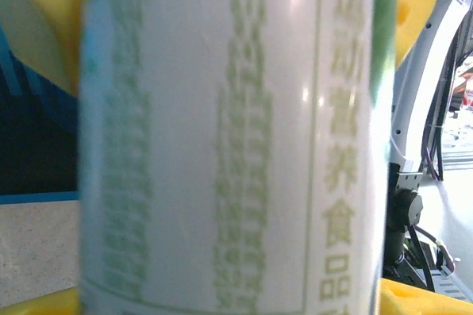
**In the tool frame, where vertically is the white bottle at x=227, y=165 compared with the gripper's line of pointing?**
Estimate: 5.2 centimetres up.

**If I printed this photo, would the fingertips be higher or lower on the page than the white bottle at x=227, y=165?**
In the photo, the fingertips appear lower than the white bottle at x=227, y=165.

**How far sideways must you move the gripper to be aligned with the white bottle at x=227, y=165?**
0.3 centimetres to the left to line up with the white bottle at x=227, y=165.

